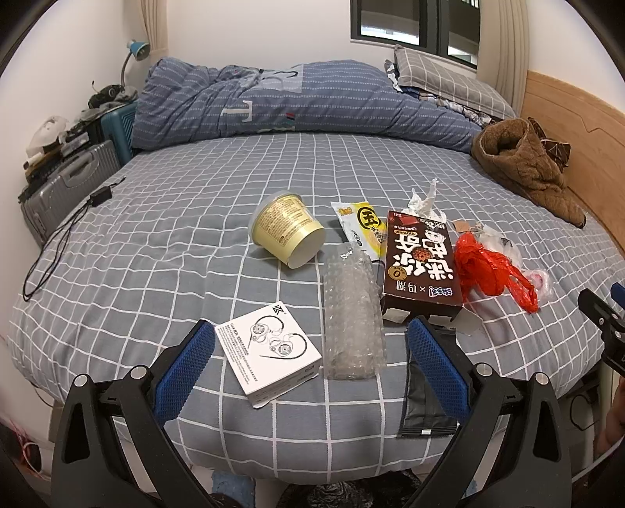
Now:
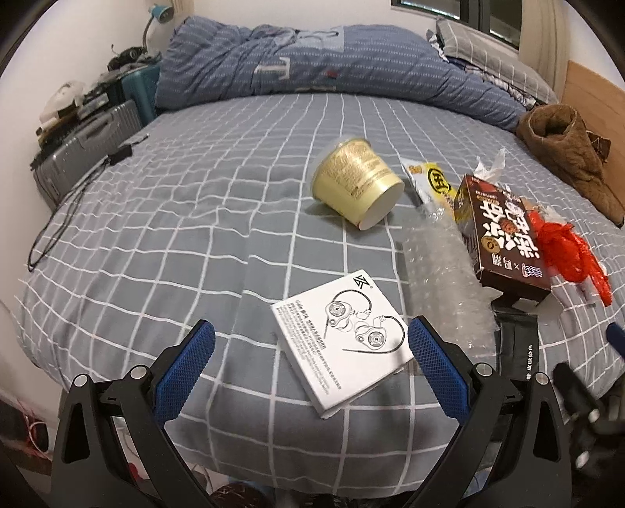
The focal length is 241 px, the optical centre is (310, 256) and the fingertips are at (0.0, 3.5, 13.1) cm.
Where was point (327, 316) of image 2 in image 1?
[250, 333]
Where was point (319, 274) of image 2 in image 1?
[256, 305]
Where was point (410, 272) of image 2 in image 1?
[325, 300]
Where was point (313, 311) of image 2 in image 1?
[241, 330]
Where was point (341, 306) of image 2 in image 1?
[261, 327]
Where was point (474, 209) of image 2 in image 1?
[388, 243]
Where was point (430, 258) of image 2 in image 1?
[336, 289]
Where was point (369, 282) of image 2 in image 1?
[284, 310]
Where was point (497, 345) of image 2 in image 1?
[407, 356]
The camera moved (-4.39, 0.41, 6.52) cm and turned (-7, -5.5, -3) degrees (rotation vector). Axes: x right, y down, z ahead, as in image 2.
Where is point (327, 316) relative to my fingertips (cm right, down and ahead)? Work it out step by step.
Same point in image 1: (250, 333)
Lens distortion: too large to triangulate
Estimated depth: about 13.9 cm
Right of the camera = (x - centre x) * depth / focal length = (327 - 310) * 13.9 / 241 = 1.0 cm
Down from the camera = (y - centre y) * depth / focal length = (316 - 256) * 13.9 / 241 = 3.5 cm
Offset = (right, down, depth) - fingertips = (1.0, 3.5, 13.9) - (0.0, 3.5, 13.1) = (1.0, 0.0, 0.8) cm
Would the fingertips close on that exact spot? maybe
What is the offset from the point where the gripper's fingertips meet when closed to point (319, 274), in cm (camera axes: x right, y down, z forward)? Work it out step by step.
Same point in image 1: (256, 305)
Lens distortion: small
Without the rotation = (256, 305) rotated by (7, 5.5, 3) degrees = (279, 272)
Parallax in x = 279 - 319 = -40 px
Pixels from centre = 279 - 310 = -31 px
Depth = (focal length * move right - pixels from centre * move ahead) / parallax = (241 * (-4.39) - (-31) * 6.52) / (-40) = (-1057.99 - (-202.12)) / (-40) = -855.87 / (-40) = 21.4 cm
Right of the camera = (x - centre x) * depth / focal length = (319 - 310) * 21.4 / 241 = 0.8 cm
Down from the camera = (y - centre y) * depth / focal length = (274 - 256) * 21.4 / 241 = 1.6 cm
Offset = (right, down, depth) - fingertips = (0.8, 1.6, 21.4) - (0.0, 3.5, 13.1) = (0.8, -1.9, 8.3) cm
Would the fingertips close on that exact spot? no
